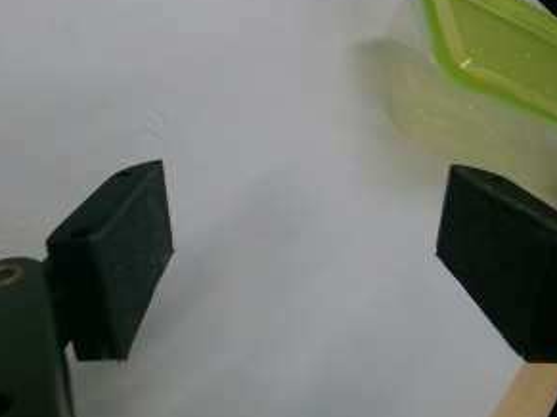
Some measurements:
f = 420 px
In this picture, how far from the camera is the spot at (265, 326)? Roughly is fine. The spot at (265, 326) sits about 0.14 metres away.
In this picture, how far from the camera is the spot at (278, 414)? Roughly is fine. The spot at (278, 414) sits about 0.13 metres away.
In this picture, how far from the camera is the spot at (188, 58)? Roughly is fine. The spot at (188, 58) sits about 0.19 metres away.
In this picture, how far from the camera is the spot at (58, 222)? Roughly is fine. The spot at (58, 222) sits about 0.13 metres away.
